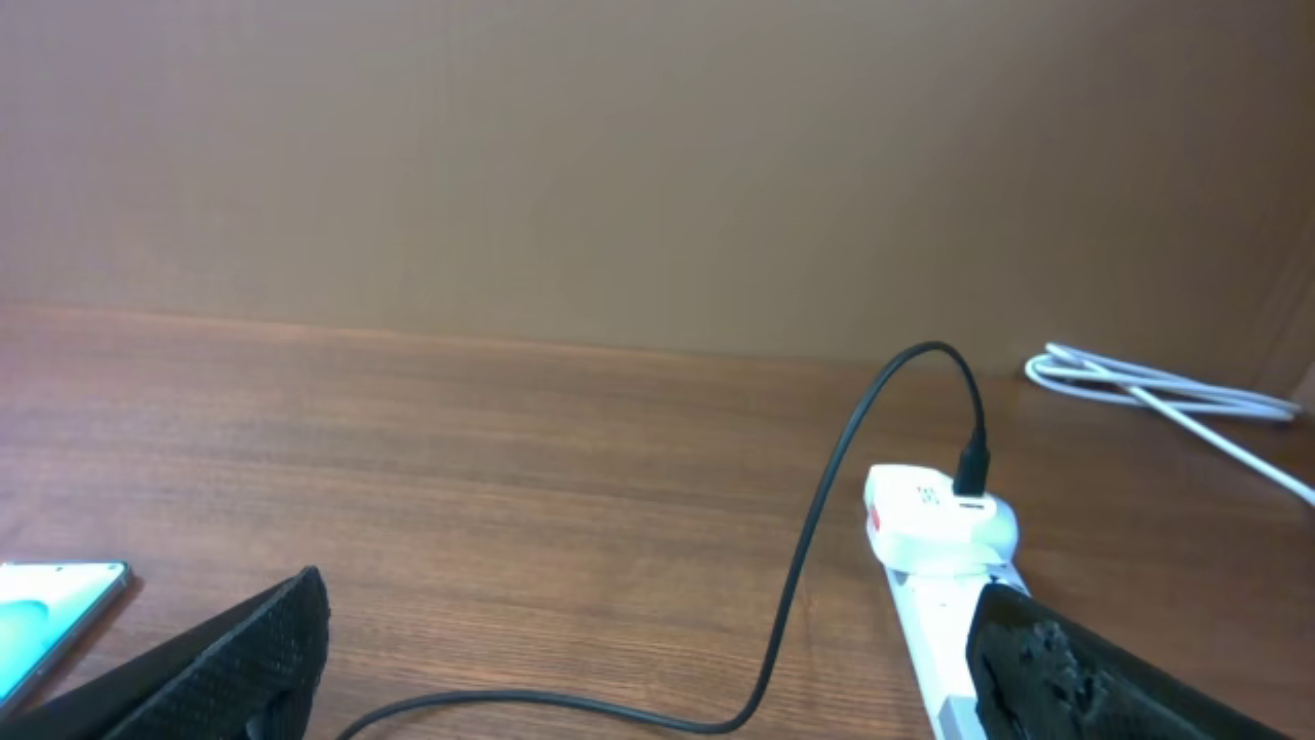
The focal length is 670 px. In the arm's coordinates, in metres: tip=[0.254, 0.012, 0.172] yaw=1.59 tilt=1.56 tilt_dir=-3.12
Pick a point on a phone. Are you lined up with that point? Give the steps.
Phone: pixel (56, 595)
Going straight down, the gripper lands: below the picture
Offset right in the picture ≈ -0.281 m
Offset up in the picture ≈ 0.170 m
Picture right, in the arm's axes = (cos(yaw), sin(yaw)) = (cos(1.59), sin(1.59)) = (-0.019, 1.000)
Picture up, in the arm's axes = (-sin(yaw), cos(yaw)) = (-1.000, -0.019)
Move = offset right · picture right + offset up · picture up = -0.281 · (-0.019, 1.000) + 0.170 · (-1.000, -0.019) = (-0.165, -0.284) m
Goal = tip + move = (0.254, 0.012) + (-0.165, -0.284) = (0.089, -0.272) m
Length of the move = √((-0.165)² + (-0.284)²) = 0.328 m
Lined up (within 0.02 m)? 0.328 ≥ 0.02, so no
